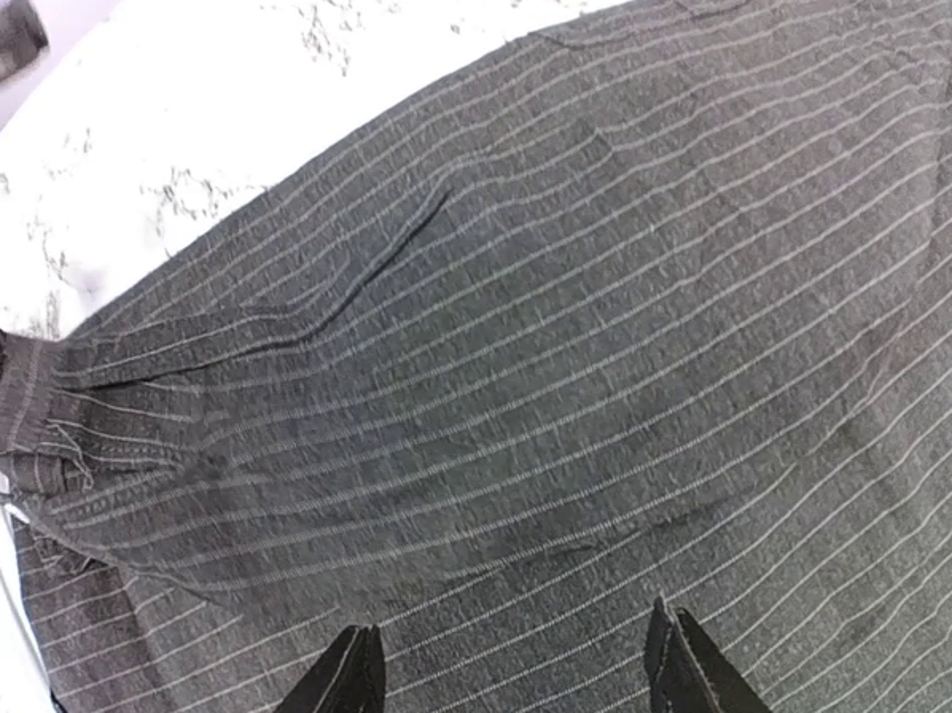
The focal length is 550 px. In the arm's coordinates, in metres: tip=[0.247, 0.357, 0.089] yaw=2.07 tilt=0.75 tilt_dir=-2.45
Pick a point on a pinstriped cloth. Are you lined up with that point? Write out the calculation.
Pinstriped cloth: pixel (642, 315)
Going straight down, the gripper lands at: (540, 602)
Gap right in the picture ≈ 0.035 m
Gap up in the picture ≈ 0.090 m
Picture right, in the arm's axes = (cos(yaw), sin(yaw)) = (cos(2.07), sin(2.07)) = (-0.479, 0.878)
Picture up, in the arm's axes = (-sin(yaw), cos(yaw)) = (-0.878, -0.479)
Move = gap right × picture right + gap up × picture up = 0.035 × (-0.479, 0.878) + 0.090 × (-0.878, -0.479) = (-0.096, -0.012) m
Goal = tip + move = (0.247, 0.357) + (-0.096, -0.012) = (0.151, 0.345) m
Length of the move = √((-0.096)² + (-0.012)²) = 0.097 m
Lined up (within 0.02 m)? 0.097 ≥ 0.02, so no
